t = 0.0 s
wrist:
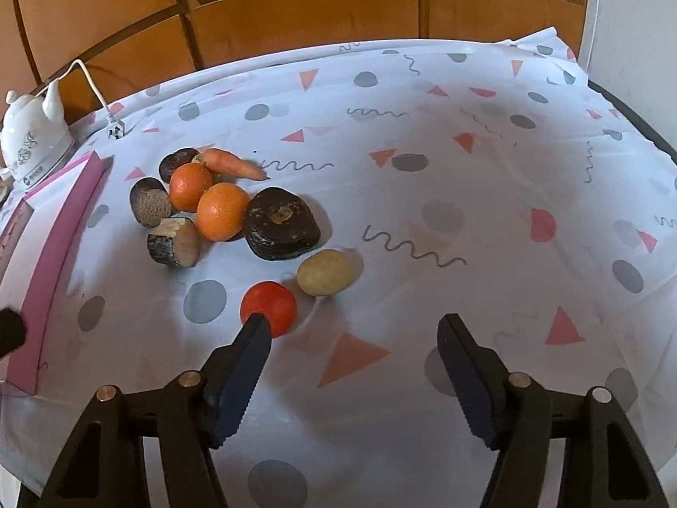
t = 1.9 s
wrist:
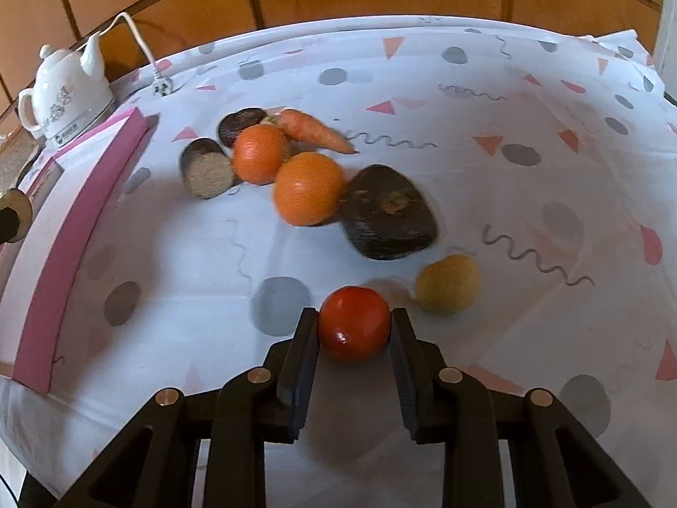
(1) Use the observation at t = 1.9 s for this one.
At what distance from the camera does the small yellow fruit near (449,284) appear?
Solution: I'd estimate 12.0 centimeters.
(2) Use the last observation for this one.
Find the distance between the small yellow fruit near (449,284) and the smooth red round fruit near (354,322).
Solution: That's roughly 4.2 centimeters.
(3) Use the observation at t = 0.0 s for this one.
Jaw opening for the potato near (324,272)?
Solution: roughly 3.0 centimeters
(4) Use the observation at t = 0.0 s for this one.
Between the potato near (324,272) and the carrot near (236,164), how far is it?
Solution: The distance is about 13.7 centimeters.
